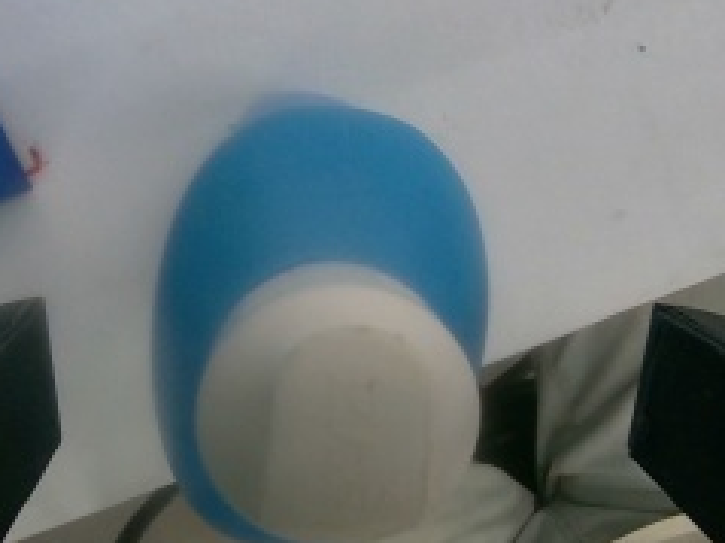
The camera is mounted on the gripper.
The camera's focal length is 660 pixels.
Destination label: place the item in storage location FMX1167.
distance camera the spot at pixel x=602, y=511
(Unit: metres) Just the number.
0.486
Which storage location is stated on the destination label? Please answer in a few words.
Storage location FMX1167
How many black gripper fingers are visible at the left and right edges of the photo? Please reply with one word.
Two
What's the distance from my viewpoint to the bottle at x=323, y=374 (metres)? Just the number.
0.066
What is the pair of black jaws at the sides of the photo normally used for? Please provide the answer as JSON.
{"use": "gripping and holding objects"}
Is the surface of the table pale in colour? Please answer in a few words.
Yes, it is pale.
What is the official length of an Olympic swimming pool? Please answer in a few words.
50 metres
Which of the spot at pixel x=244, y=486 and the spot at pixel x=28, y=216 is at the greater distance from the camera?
spot at pixel x=28, y=216
